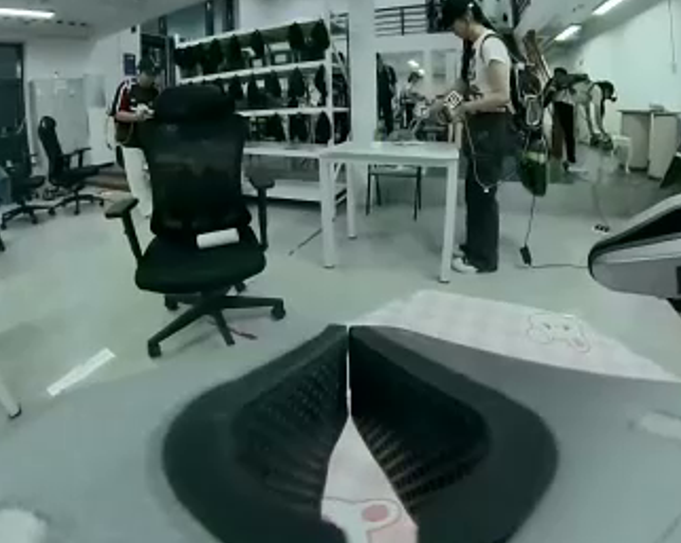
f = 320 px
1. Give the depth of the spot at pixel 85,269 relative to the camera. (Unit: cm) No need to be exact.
I'd say 199 cm.
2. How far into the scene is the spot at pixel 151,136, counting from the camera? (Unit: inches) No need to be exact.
Roughly 48 in from the viewpoint.
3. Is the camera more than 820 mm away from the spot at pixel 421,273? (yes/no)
Yes.
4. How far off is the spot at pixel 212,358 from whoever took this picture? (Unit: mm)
Roughly 1368 mm from the viewpoint.
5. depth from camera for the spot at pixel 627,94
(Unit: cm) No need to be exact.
Maybe 325 cm.
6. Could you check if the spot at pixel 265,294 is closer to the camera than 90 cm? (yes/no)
No.
